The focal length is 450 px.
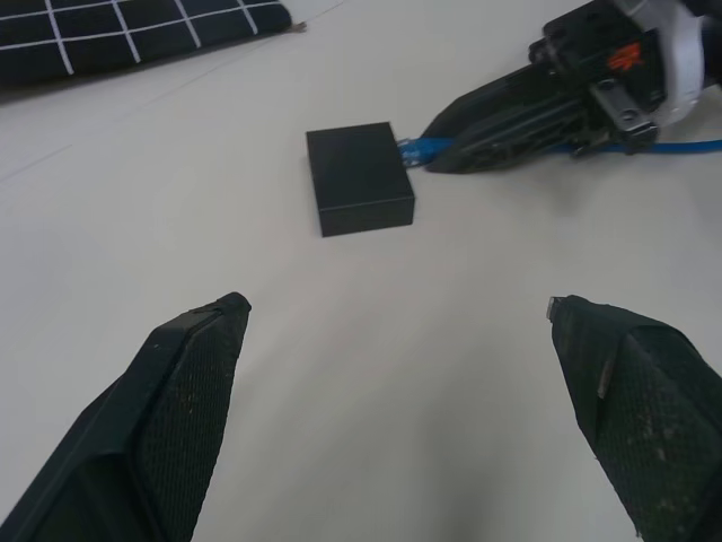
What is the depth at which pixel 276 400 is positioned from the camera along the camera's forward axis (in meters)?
0.16

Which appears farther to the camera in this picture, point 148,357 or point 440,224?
point 440,224

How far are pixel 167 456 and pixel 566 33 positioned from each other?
0.22 metres

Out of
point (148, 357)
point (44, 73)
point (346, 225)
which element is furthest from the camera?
point (44, 73)

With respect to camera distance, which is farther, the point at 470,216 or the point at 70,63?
the point at 70,63

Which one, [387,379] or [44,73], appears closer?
[387,379]

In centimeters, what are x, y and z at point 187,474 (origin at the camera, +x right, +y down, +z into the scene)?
(-2.7, 3.2, 6.9)

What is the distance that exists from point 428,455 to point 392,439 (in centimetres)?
1.3

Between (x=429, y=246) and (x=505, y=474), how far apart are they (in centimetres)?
9.9

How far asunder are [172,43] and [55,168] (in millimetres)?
112

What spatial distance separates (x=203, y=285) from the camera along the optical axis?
0.19 m

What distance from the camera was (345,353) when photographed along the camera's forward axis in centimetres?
17.1

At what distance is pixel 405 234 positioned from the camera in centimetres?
20.5

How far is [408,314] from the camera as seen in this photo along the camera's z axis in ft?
0.59

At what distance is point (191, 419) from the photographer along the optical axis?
7.0 cm

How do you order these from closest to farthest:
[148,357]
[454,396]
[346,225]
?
[148,357]
[454,396]
[346,225]

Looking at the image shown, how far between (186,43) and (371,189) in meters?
0.18

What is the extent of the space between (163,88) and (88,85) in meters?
0.05

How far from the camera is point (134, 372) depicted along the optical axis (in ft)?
0.22

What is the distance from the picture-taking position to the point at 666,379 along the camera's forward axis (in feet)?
0.21

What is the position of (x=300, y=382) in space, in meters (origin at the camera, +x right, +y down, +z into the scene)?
(-0.022, 0.040, 0.164)

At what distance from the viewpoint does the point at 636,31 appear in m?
0.18

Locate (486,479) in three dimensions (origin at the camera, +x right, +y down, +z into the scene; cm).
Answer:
(4.0, 6.6, 14.0)
